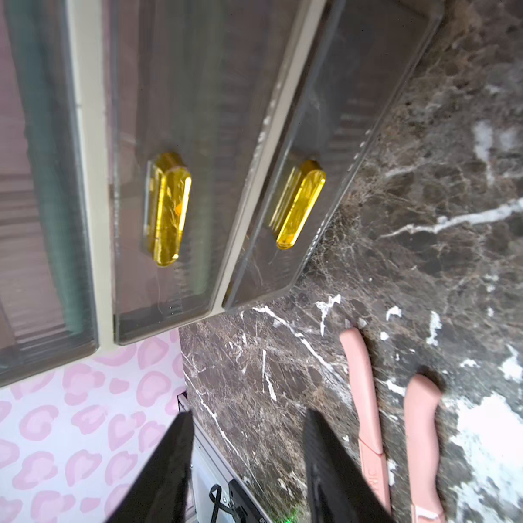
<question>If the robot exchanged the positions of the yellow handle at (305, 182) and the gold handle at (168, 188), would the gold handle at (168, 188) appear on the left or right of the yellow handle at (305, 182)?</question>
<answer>right</answer>
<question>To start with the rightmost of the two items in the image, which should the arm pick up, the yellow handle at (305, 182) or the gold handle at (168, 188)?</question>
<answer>the yellow handle</answer>
